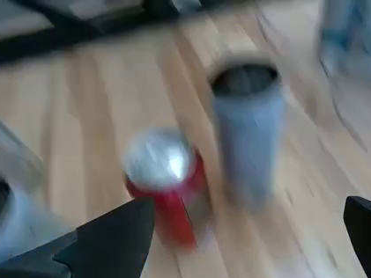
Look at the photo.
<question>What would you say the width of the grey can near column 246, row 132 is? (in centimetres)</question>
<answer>5.1</answer>
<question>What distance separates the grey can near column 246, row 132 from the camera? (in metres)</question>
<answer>0.221</answer>
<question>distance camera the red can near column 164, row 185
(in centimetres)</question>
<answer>20.9</answer>
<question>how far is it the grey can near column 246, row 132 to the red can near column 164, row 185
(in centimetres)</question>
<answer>7.3</answer>
